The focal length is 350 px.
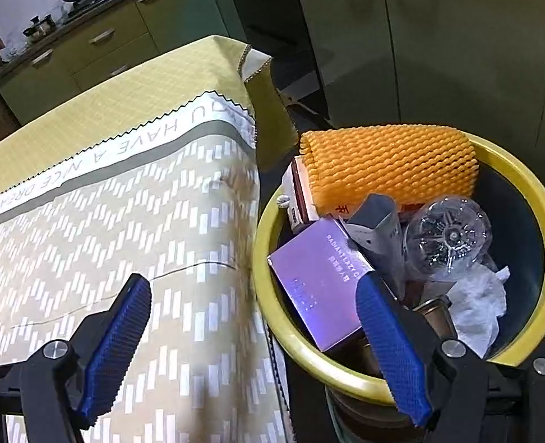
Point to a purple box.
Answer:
(320, 278)

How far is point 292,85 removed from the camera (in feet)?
4.617

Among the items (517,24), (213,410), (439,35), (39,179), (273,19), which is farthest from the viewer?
(273,19)

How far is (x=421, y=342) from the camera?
8.1 centimetres

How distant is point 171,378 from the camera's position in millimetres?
153

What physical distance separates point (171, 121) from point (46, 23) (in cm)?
181.5

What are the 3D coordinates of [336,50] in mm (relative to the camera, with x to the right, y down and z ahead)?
(202, -511, 944)

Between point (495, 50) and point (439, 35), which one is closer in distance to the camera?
point (495, 50)

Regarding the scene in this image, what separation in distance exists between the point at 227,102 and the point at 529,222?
0.292m

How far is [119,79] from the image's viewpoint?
1.343 ft

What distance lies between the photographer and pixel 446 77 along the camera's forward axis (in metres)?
0.626

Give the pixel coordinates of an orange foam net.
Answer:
(393, 166)

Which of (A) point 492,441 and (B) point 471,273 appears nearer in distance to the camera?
(A) point 492,441

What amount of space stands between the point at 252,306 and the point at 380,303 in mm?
131

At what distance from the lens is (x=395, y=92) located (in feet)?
2.716

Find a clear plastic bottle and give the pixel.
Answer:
[448,239]

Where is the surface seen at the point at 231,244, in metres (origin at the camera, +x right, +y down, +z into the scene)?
(-0.025, 0.014, 0.214)

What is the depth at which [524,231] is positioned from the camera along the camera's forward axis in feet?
0.721

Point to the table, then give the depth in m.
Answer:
[83, 249], 0.235 m

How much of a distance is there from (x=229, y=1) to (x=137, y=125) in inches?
56.99

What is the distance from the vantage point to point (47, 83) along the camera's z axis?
55.29 inches
